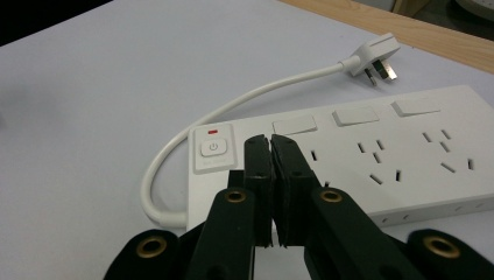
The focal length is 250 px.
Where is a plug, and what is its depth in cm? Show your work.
Pixel: (373, 53)
Edge pixels: (364, 45), (386, 78)
Apparent size = √((386 - 364)² + (78 - 45)²) = 40 px
True size ≈ 3.5 cm
Depth = focal length · true size / apparent size = 250 · 3.5 / 40 = 21.9 cm
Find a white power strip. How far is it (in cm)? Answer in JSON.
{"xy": [399, 148], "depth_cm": 16.1}
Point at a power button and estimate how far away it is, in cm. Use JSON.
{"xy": [213, 147], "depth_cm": 17.2}
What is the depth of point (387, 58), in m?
0.252
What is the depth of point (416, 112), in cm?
17.5
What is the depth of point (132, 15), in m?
0.366
